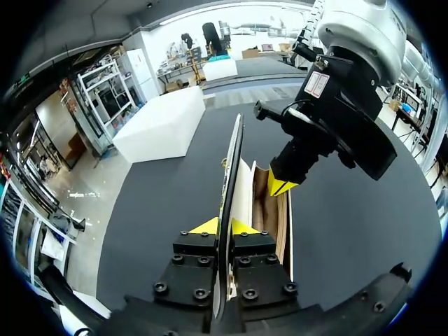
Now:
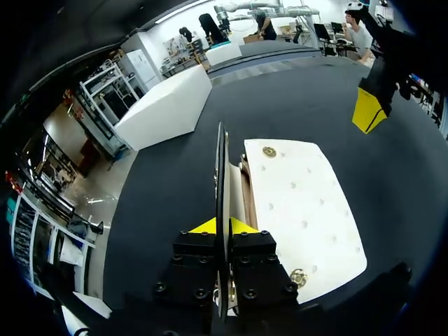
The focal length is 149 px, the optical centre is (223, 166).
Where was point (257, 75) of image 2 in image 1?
[247, 103]
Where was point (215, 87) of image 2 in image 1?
[208, 109]
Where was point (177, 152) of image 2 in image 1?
[169, 173]
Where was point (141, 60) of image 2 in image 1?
[139, 60]
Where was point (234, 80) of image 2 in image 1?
[226, 106]
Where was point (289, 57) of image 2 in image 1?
[282, 82]
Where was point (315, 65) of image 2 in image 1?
hidden
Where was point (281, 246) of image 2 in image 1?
hidden
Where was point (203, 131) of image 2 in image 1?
[194, 156]
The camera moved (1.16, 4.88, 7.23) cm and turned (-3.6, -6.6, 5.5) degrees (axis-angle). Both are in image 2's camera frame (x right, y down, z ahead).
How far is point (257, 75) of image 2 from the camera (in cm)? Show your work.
Same point in image 1: (247, 103)
Lens distortion: too large to triangulate
Estimated depth ≈ 62.8 cm
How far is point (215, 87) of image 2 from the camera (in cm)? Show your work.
Same point in image 1: (208, 109)
Lens distortion: too large to triangulate
Estimated depth ≈ 69.1 cm
